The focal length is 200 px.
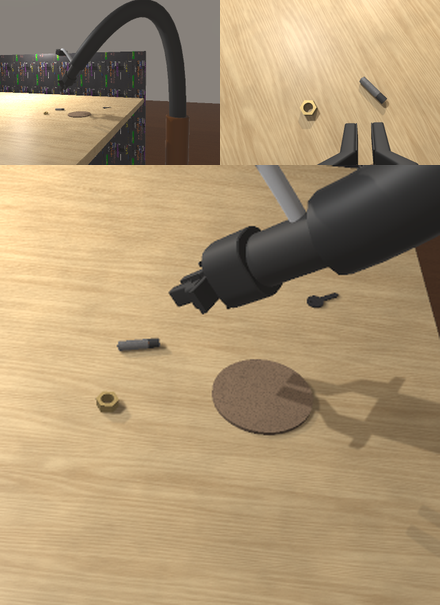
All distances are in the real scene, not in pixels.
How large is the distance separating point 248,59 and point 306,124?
13.3 centimetres

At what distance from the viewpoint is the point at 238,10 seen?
1.098 ft

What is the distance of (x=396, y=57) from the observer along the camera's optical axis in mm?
279

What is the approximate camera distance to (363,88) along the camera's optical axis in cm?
27.2

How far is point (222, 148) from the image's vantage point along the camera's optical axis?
274 mm

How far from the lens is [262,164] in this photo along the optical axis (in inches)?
10.28

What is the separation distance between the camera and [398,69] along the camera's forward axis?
0.273 meters

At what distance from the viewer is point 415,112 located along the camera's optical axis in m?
0.253

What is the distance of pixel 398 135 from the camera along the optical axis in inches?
9.76

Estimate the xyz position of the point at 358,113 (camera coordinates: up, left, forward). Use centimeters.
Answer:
(-4.2, -3.9, 26.3)

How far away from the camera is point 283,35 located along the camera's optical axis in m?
0.311

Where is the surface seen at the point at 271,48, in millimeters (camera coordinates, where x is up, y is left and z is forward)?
(52, 86, 308)

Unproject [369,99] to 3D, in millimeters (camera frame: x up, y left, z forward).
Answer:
(-24, -54, 267)
